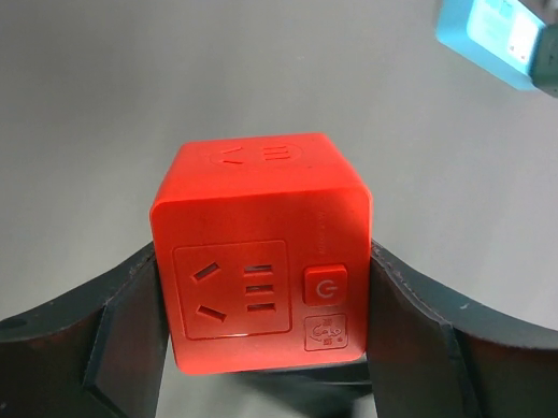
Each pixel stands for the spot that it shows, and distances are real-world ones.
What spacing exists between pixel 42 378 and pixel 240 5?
24.0 centimetres

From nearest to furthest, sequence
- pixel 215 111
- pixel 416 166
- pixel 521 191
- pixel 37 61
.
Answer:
pixel 37 61
pixel 215 111
pixel 416 166
pixel 521 191

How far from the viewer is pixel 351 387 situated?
27.8 cm

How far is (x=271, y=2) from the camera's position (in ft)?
0.852

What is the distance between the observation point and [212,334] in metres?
0.120

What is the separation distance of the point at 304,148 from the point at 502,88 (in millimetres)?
366

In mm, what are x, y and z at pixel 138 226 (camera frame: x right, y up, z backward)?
(-85, -10, -251)

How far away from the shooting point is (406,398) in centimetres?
9.4

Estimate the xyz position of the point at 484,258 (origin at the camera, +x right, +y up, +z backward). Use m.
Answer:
(0.232, -0.056, -0.483)

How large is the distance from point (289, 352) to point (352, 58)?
0.796 feet

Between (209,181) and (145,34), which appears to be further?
(145,34)

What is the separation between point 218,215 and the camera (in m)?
0.107

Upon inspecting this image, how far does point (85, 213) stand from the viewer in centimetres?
23.2

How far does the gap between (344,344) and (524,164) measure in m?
0.447

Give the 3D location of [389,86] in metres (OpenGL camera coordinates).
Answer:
(0.088, 0.098, -0.335)

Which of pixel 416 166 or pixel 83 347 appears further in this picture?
pixel 416 166

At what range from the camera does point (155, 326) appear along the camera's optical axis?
11.8 cm

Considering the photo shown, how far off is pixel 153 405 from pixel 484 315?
9.0cm

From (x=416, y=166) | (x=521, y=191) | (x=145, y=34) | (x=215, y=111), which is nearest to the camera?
(x=145, y=34)

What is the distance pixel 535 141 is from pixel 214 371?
490 mm

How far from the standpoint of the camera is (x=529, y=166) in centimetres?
48.7

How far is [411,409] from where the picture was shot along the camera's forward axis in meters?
0.091

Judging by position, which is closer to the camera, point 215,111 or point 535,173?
point 215,111
